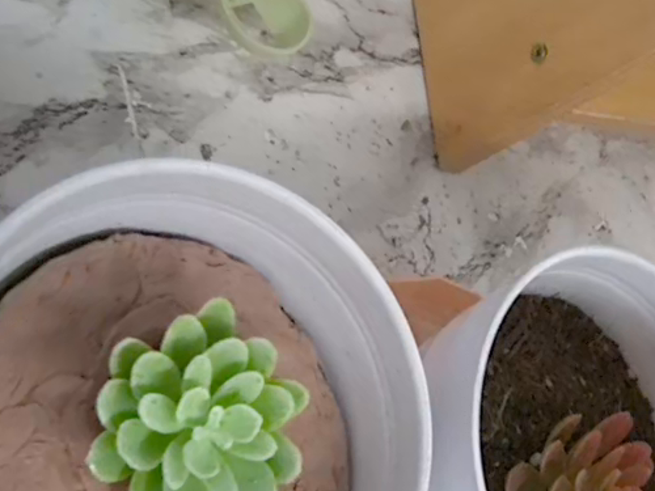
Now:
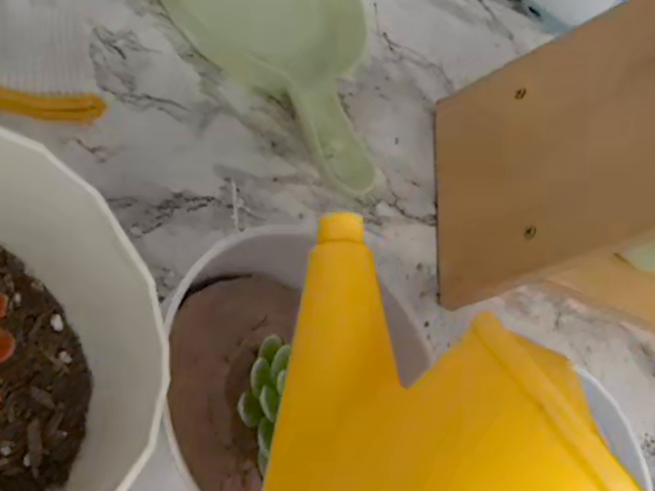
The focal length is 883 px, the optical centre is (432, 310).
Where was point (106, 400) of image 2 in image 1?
out of view
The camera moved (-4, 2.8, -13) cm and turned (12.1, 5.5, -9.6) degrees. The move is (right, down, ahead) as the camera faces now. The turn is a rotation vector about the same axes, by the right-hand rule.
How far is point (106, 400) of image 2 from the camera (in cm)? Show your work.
Same point in image 1: out of view, so can't triangulate
Depth by eye ≈ 31.1 cm
